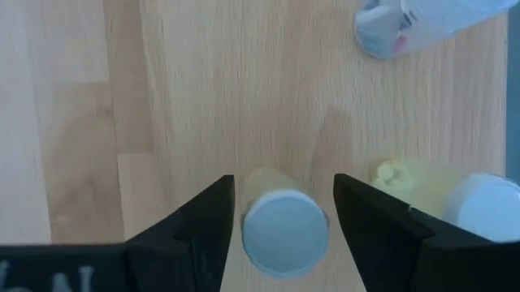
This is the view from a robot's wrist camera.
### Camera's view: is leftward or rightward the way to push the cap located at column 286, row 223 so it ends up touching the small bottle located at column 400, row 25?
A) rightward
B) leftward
A

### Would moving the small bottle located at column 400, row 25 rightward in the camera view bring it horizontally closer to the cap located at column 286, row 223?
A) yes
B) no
B

